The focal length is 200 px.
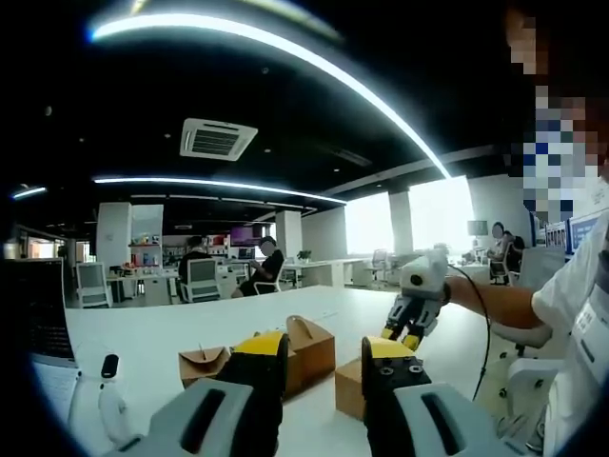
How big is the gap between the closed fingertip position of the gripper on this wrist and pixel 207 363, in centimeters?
23.3

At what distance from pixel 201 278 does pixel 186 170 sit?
2.18 meters

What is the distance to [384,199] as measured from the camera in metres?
4.87

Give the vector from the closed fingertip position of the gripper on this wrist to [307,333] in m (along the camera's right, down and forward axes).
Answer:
(-0.020, 0.124, 0.245)

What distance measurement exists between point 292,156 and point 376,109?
1.69 meters

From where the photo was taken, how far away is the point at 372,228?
5058mm

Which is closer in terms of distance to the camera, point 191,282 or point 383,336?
point 383,336

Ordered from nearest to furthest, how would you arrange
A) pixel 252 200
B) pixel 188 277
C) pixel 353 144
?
pixel 188 277 → pixel 353 144 → pixel 252 200

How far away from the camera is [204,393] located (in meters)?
0.05

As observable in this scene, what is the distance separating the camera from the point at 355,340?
512 mm

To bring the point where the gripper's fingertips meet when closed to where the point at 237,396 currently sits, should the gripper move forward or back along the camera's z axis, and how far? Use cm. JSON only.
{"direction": "back", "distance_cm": 7.3}

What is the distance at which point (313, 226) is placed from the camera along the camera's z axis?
5.97 m

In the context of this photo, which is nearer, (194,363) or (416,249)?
(194,363)

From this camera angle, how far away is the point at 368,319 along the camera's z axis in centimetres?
67.5

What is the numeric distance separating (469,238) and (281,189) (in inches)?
172.28

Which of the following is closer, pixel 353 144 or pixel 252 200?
pixel 353 144

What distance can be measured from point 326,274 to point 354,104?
11.556 ft

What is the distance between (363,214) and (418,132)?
10.105ft

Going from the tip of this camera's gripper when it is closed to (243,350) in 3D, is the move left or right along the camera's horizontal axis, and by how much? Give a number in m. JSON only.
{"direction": "left", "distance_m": 0.035}

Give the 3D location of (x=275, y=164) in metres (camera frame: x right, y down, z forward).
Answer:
(-0.818, -1.500, 3.459)

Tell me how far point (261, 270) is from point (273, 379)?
2581mm

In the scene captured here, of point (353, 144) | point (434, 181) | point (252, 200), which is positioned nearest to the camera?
point (353, 144)

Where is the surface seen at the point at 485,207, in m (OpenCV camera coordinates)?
(3.503, -0.801, 3.104)

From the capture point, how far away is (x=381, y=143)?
2.96 metres

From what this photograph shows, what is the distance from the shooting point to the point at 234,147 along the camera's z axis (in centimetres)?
230.6

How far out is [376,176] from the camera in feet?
14.02

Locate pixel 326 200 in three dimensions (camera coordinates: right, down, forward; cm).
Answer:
(19.8, -119.7, 530.4)
